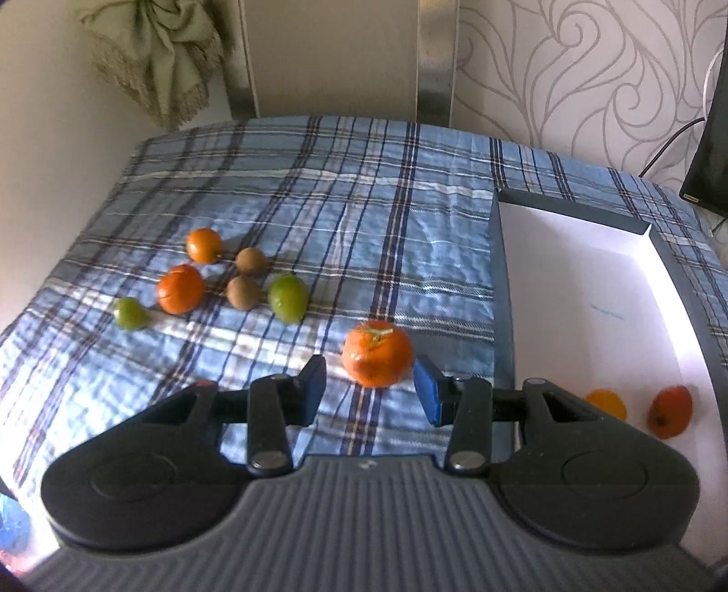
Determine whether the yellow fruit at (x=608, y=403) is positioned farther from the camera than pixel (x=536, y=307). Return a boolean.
false

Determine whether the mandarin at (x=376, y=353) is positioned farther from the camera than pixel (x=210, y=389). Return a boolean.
true

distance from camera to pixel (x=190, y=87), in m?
The camera is 0.433 m from pixel (x=190, y=87).

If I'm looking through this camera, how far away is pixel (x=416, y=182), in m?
Looks like 0.353 m.

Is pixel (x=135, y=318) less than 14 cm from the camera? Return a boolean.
false

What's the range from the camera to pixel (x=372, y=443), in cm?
Pixel (x=372, y=443) sits about 16.6 cm away.

